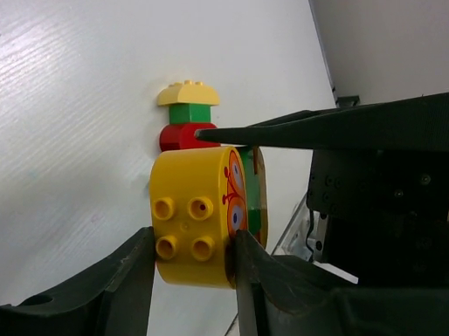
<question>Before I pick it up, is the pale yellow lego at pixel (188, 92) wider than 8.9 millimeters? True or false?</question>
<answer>True</answer>
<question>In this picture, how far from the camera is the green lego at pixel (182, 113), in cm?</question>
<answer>Roughly 34.6 centimeters</answer>
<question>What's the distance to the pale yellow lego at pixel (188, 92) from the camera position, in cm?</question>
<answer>Roughly 33.6 centimeters</answer>
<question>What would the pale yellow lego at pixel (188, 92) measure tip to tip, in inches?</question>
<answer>Roughly 2.3 inches</answer>
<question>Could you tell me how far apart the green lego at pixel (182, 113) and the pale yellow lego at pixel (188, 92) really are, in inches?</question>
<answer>Roughly 0.8 inches</answer>
